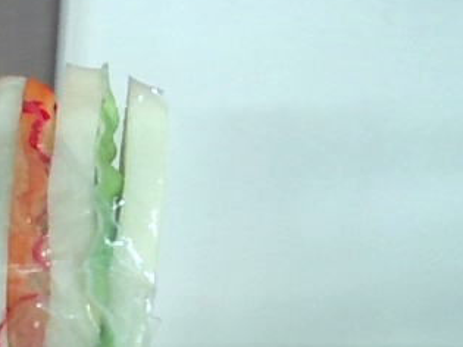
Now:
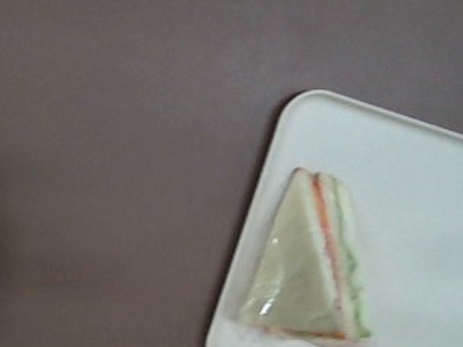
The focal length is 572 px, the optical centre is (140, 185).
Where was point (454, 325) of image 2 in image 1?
[407, 228]
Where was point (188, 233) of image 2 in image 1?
out of view
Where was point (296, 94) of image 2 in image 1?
out of view
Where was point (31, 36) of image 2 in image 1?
out of view
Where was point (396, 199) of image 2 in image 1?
[285, 55]
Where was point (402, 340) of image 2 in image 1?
[335, 266]
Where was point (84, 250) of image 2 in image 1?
out of view
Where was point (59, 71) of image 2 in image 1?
out of view
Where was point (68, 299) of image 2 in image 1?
out of view
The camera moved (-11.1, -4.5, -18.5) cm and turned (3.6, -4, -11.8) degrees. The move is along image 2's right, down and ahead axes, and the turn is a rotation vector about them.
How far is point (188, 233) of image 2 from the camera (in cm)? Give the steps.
Match in image 1: out of view, so can't triangulate
Estimated depth ≈ 49.3 cm
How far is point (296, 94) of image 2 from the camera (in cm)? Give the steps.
Match in image 1: out of view, so can't triangulate
Estimated depth ≈ 48.8 cm
